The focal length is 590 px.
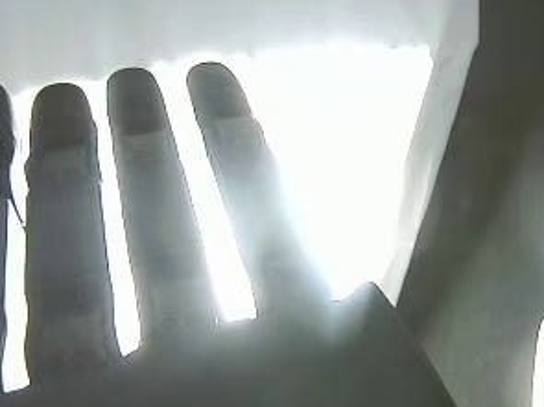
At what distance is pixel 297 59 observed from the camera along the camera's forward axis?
21.54 inches

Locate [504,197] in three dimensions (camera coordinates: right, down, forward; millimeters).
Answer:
(298, -7, 739)

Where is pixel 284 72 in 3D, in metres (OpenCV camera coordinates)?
(0.012, -0.117, 0.543)

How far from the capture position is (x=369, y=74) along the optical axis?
59.5 cm

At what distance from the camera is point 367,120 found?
61.0cm

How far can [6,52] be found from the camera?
16.37 inches

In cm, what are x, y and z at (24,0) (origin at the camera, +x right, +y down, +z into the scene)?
(-16.7, -13.7, 41.5)

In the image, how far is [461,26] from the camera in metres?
0.65

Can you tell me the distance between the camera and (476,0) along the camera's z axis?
655 millimetres

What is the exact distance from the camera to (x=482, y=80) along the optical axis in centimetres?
69.1

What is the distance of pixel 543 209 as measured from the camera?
738mm

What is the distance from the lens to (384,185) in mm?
647
